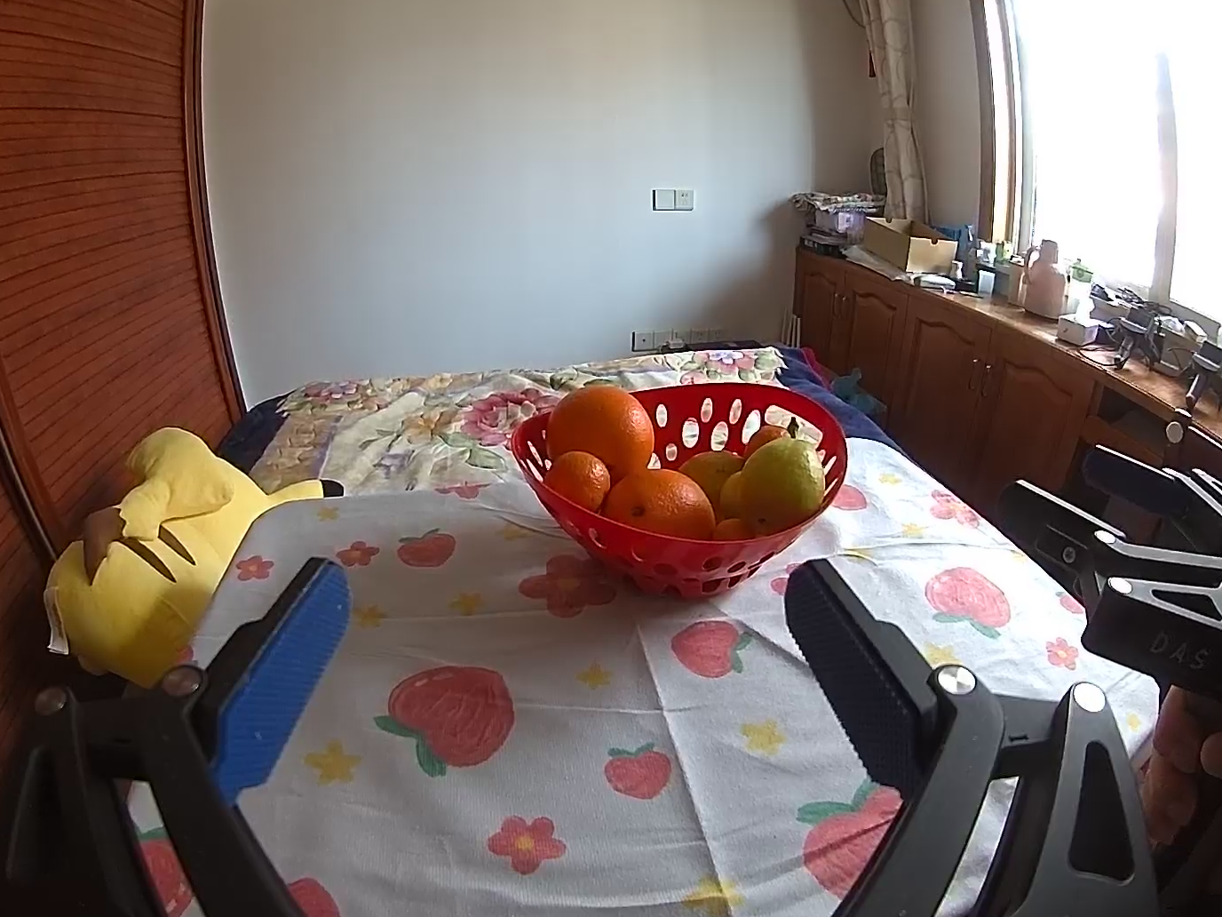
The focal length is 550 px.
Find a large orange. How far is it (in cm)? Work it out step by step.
Pixel: (607, 424)
Edge pixels: (551, 411), (653, 448)
Apparent span = sqrt((653 - 551)^2 + (448 - 411)^2) = 109 px
True span: about 7.8 cm
Distance from the camera = focal length * true span / apparent span = 550 * 7.8 / 109 = 39.4 cm
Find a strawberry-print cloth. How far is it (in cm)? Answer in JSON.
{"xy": [527, 769], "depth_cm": 24.3}
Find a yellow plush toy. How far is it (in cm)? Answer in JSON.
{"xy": [128, 592], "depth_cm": 40.7}
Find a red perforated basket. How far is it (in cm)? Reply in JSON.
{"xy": [719, 411], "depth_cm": 47.8}
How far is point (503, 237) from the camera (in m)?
2.064
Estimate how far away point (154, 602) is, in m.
0.429
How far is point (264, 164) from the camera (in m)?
1.774
